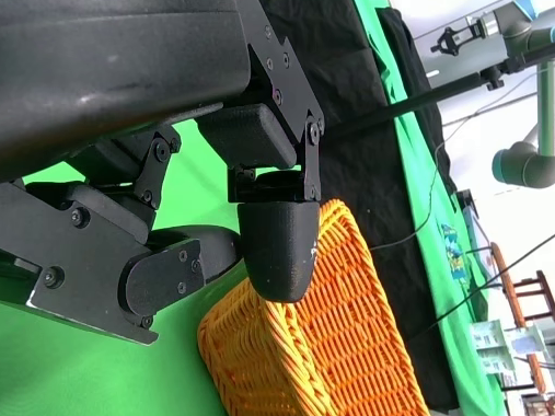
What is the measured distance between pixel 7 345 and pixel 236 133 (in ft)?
0.475

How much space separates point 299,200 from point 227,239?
25 mm

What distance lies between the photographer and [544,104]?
120.0 cm

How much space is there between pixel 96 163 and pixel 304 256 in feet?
0.212

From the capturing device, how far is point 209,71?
8.0 centimetres

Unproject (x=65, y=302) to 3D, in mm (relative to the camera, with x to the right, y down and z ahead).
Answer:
(-41, 18, 80)

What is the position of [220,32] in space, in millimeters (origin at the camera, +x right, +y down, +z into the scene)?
(-11, -34, 82)

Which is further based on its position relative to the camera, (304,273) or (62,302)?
(304,273)

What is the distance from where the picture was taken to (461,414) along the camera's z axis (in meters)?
0.861

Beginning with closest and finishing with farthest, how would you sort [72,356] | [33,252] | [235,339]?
[33,252], [72,356], [235,339]

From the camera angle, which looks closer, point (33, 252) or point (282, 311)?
point (33, 252)

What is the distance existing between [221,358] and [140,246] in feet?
0.643

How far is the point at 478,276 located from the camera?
1207mm

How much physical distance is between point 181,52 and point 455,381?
926mm

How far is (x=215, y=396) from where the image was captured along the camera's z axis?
0.923ft

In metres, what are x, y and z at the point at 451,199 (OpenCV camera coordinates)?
(0.477, -0.022, 1.200)

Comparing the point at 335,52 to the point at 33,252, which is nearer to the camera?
the point at 33,252

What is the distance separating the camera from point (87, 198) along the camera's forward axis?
85 mm

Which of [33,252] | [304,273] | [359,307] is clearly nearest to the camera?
[33,252]

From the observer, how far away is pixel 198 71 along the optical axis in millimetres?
78

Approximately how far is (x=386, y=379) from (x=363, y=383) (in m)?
0.022

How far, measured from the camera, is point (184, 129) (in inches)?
13.50

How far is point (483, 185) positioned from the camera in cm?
176.1
